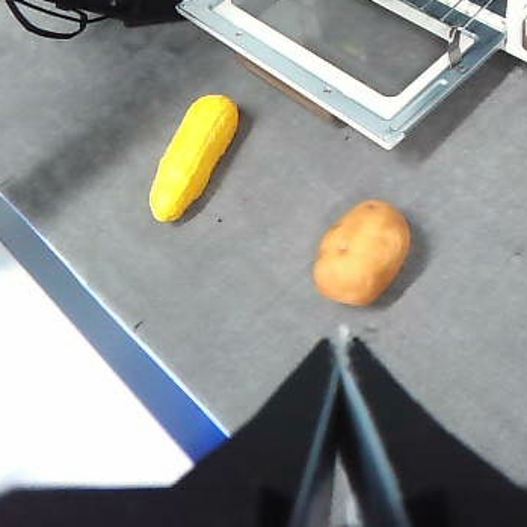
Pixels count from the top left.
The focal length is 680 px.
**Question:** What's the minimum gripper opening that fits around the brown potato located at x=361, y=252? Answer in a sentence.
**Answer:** The width across the brown potato located at x=361, y=252 works out to 65 millimeters.

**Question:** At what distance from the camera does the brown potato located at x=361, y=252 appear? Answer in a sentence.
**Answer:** The brown potato located at x=361, y=252 is at a depth of 503 millimeters.

